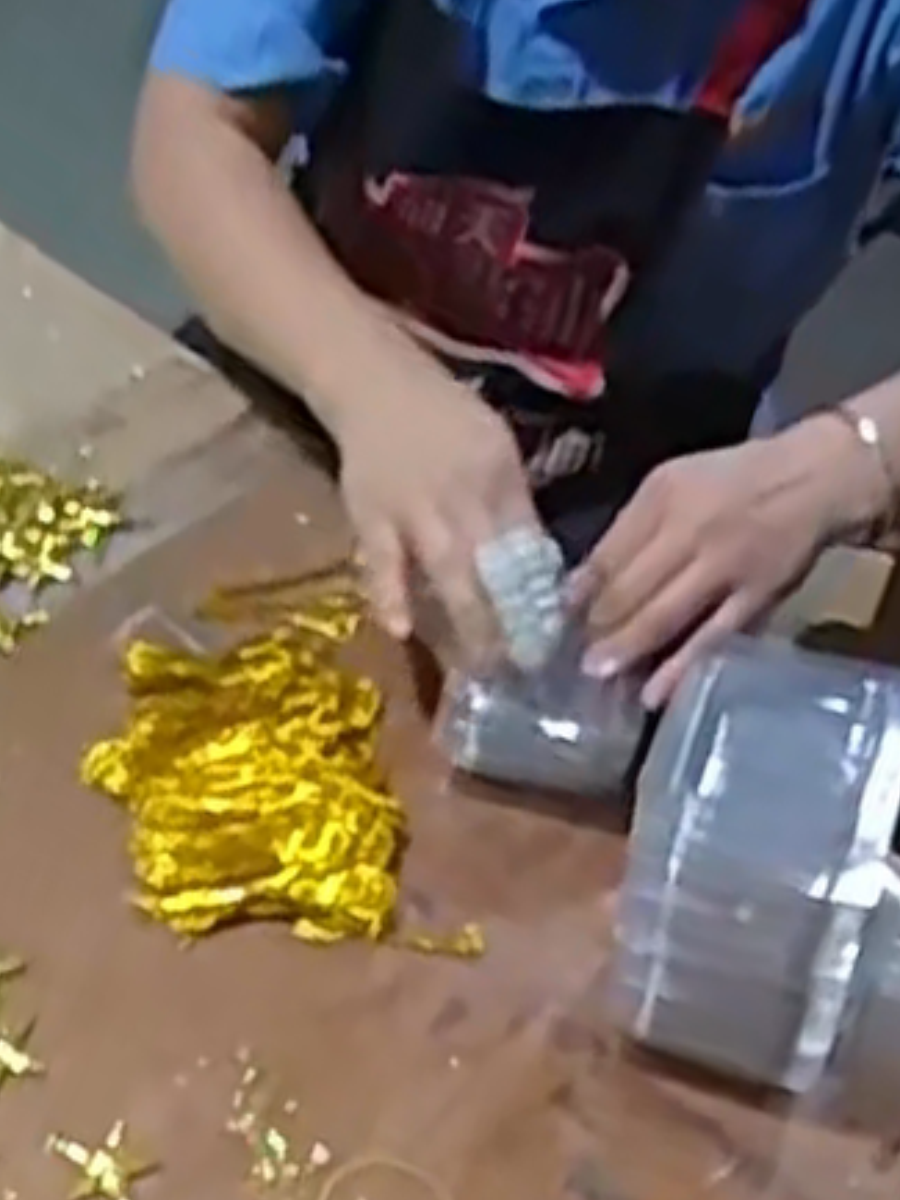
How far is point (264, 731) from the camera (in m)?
0.78
